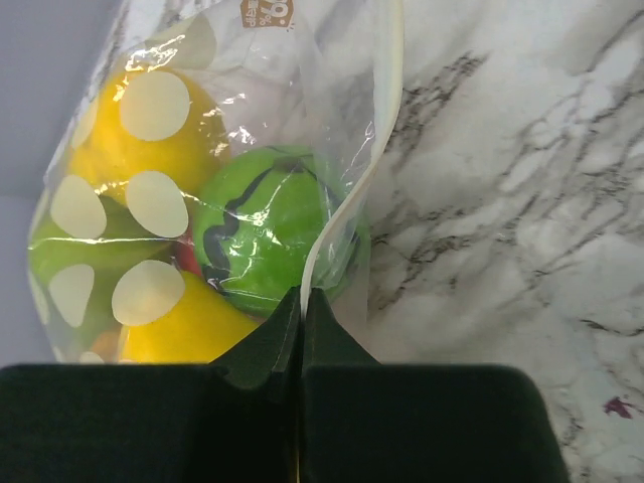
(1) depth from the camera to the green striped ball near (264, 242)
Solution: About 0.153 meters from the camera.
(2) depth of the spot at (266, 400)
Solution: About 0.049 meters from the camera.
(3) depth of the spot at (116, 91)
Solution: About 0.159 meters from the camera.
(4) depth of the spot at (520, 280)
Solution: About 0.187 meters from the camera.
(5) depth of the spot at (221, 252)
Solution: About 0.157 meters from the camera.
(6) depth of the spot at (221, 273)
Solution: About 0.158 meters from the camera.
